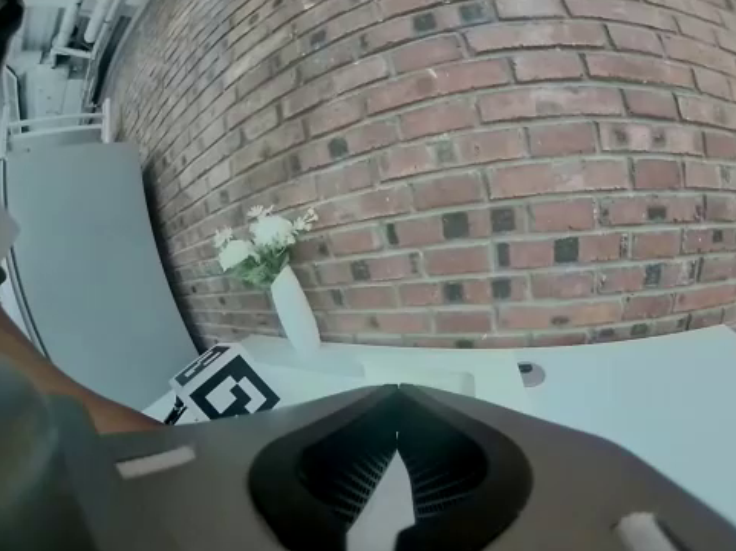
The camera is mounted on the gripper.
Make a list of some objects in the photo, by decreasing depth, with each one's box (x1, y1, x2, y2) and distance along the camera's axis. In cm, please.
1. white vase: [271, 265, 320, 354], 46.2 cm
2. white flower bouquet: [213, 207, 317, 289], 37.4 cm
3. black white marker cube: [171, 344, 280, 424], 14.0 cm

